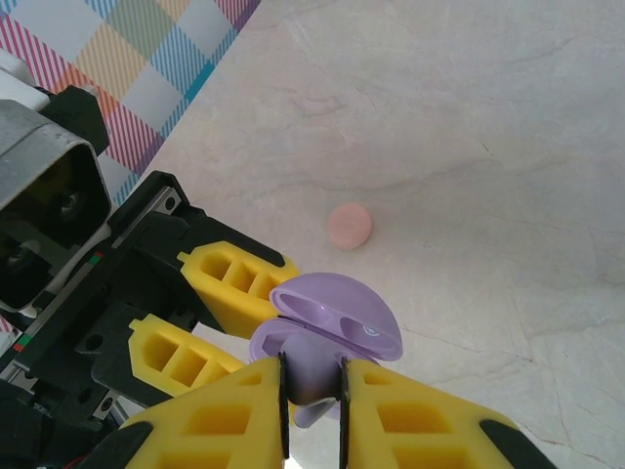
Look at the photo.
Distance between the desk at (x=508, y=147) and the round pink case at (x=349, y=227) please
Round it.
17 centimetres
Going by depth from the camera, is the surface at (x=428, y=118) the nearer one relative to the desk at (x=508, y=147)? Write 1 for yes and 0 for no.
0
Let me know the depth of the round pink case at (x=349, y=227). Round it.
39 centimetres
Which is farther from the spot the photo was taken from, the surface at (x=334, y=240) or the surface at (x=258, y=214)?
the surface at (x=258, y=214)
